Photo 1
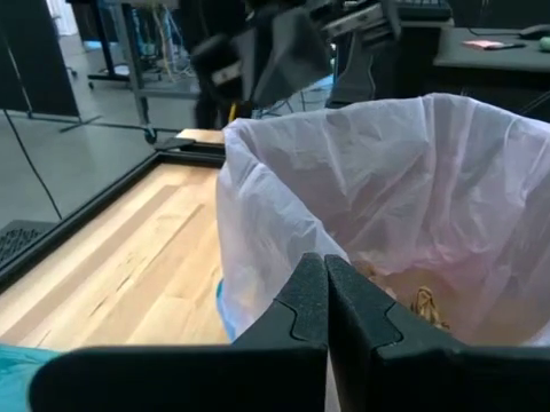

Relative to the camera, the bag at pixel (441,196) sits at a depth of 11 inches.
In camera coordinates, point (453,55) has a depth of 33 inches.
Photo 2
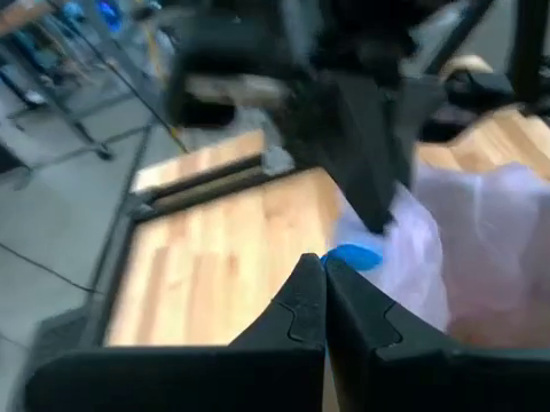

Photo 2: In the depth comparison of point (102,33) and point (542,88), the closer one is point (542,88).
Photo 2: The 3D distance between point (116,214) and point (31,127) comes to 95 inches.
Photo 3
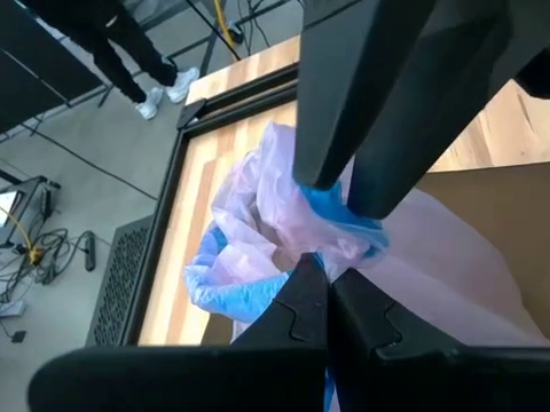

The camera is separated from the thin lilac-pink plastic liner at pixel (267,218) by 5 inches.
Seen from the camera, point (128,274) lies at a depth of 38 inches.
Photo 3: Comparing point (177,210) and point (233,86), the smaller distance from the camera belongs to point (177,210).
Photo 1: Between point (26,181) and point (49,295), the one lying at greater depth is point (26,181).
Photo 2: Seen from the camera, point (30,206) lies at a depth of 109 inches.
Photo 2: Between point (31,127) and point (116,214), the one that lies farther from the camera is point (31,127).
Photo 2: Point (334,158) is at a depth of 7 inches.
